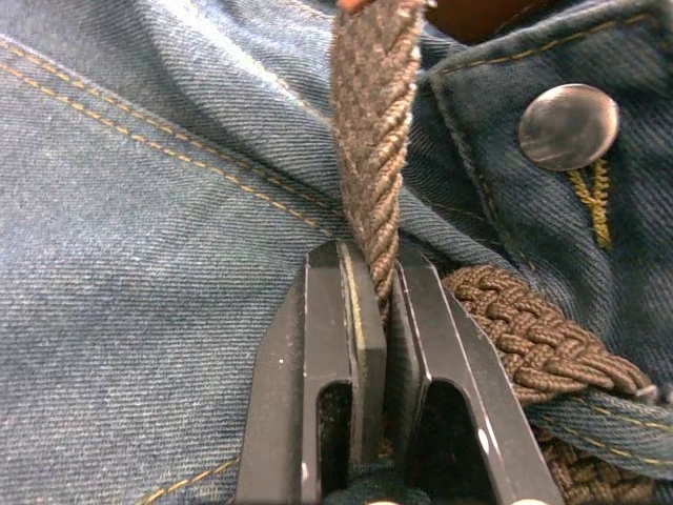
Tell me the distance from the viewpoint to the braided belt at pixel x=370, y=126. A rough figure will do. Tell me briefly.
Depth: 7 cm.
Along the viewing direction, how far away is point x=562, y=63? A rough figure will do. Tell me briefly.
Roughly 8 cm.
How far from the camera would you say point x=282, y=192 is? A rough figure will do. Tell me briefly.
Looks like 10 cm.
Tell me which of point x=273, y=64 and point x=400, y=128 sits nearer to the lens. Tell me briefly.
point x=400, y=128
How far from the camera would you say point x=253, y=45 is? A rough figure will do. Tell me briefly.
Maybe 11 cm.
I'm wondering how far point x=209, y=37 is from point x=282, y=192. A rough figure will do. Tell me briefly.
5 cm or so.
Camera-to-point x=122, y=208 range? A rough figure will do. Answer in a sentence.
The camera is 9 cm from point x=122, y=208.
